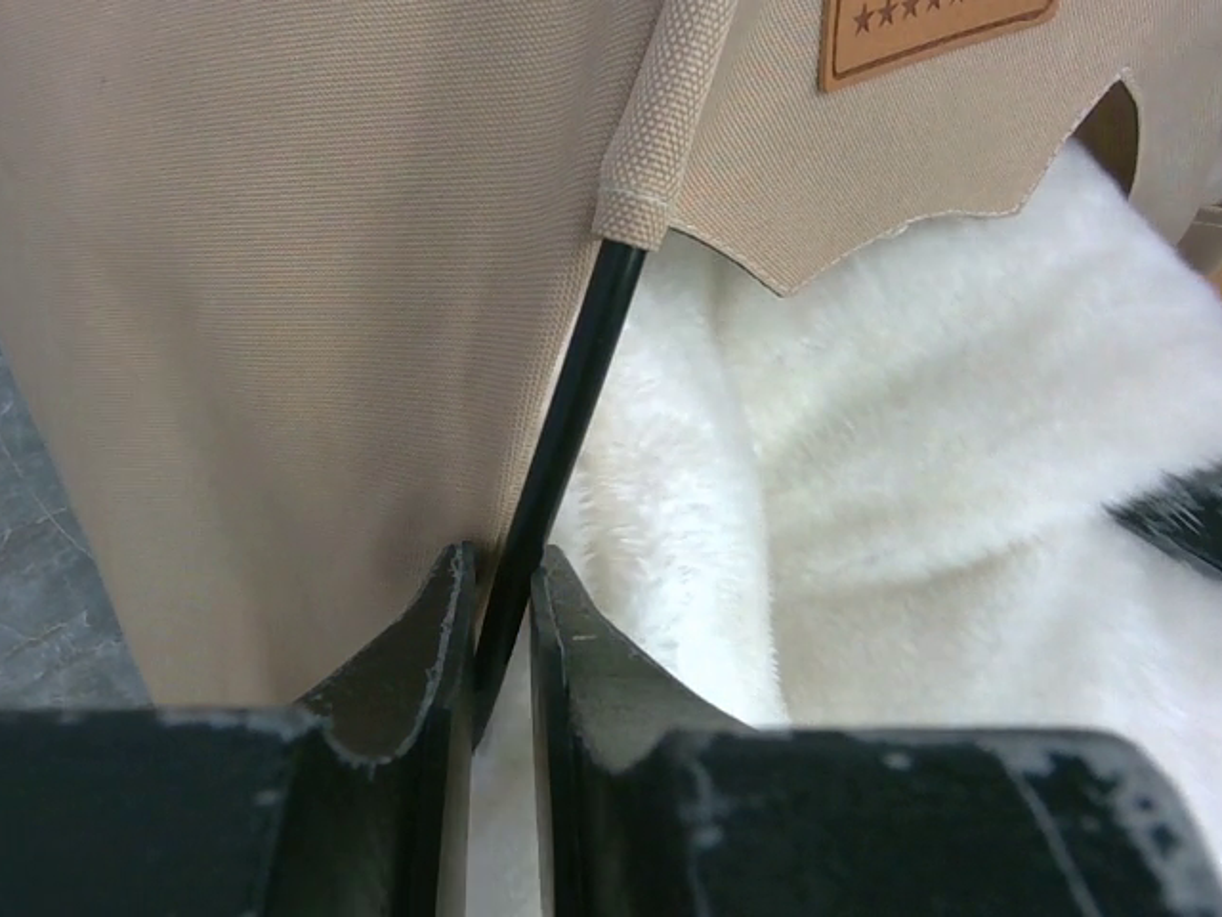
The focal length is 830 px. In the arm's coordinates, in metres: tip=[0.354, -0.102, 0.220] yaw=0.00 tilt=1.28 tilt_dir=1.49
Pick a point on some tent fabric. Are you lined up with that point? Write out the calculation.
Tent fabric: pixel (279, 199)
Going straight down, the gripper lands at: (505, 563)
Offset right in the picture ≈ -0.046 m
Offset up in the picture ≈ 0.061 m
Picture right, in the arm's axes = (cos(yaw), sin(yaw)) = (cos(0.00), sin(0.00)) = (1.000, 0.000)
Picture up, in the arm's axes = (-sin(yaw), cos(yaw)) = (0.000, 1.000)
Move = offset right × picture right + offset up × picture up = -0.046 × (1.000, 0.000) + 0.061 × (0.000, 1.000) = (-0.046, 0.061) m
New position = tip + move = (0.354, -0.102) + (-0.046, 0.061) = (0.308, -0.041) m
Distance to move = √((-0.046)² + 0.061²) = 0.076 m
Lined up (within 0.02 m)? 0.076 ≥ 0.02, so no
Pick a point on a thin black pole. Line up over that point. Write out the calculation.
Thin black pole: pixel (617, 266)
Going straight down, the gripper lands at: (505, 563)
Offset right in the picture ≈ 0.002 m
Offset up in the picture ≈ 0.027 m
Picture right, in the arm's axes = (cos(yaw), sin(yaw)) = (cos(0.00), sin(0.00)) = (1.000, 0.000)
Picture up, in the arm's axes = (-sin(yaw), cos(yaw)) = (0.000, 1.000)
Move = offset right × picture right + offset up × picture up = 0.002 × (1.000, 0.000) + 0.027 × (0.000, 1.000) = (0.002, 0.027) m
New position = tip + move = (0.354, -0.102) + (0.002, 0.027) = (0.356, -0.075) m
Distance to move = √(0.002² + 0.027²) = 0.027 m
Lined up to begin with (within 0.02 m)? 0.027 ≥ 0.02, so no
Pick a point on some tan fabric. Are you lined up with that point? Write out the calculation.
Tan fabric: pixel (1213, 237)
Going straight down, the gripper lands at: (505, 563)
Offset right in the picture ≈ 0.233 m
Offset up in the picture ≈ 0.123 m
Picture right, in the arm's axes = (cos(yaw), sin(yaw)) = (cos(0.00), sin(0.00)) = (1.000, 0.000)
Picture up, in the arm's axes = (-sin(yaw), cos(yaw)) = (0.000, 1.000)
Move = offset right × picture right + offset up × picture up = 0.233 × (1.000, 0.000) + 0.123 × (0.000, 1.000) = (0.233, 0.123) m
New position = tip + move = (0.354, -0.102) + (0.233, 0.123) = (0.587, 0.021) m
Distance to move = √(0.233² + 0.123²) = 0.263 m
Lined up (within 0.02 m)? 0.263 ≥ 0.02, so no
